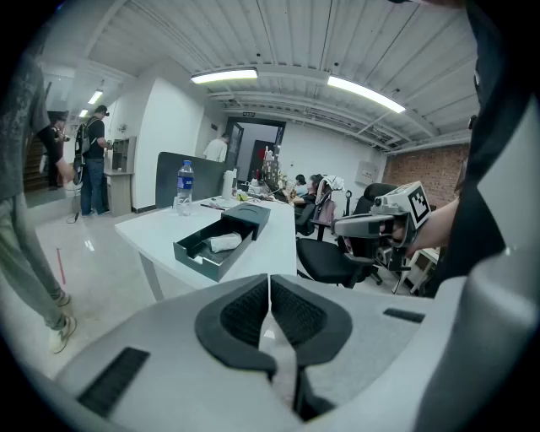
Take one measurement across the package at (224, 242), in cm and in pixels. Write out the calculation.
Physical span ≈ 9.7 cm
Edge pixels: (208, 246), (241, 239)
Apparent span = √((241 − 208)² + (246 − 239)²) = 34 px
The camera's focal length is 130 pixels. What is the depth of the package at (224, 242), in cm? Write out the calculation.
Distance = focal length × physical span / apparent span = 130 × 9.7 / 34 = 37.1 cm
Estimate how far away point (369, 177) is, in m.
3.179
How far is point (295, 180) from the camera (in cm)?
281.7
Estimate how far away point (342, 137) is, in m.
3.082
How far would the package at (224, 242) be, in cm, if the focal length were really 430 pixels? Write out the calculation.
Distance = focal length × physical span / apparent span = 430 × 9.7 / 34 = 122.7 cm
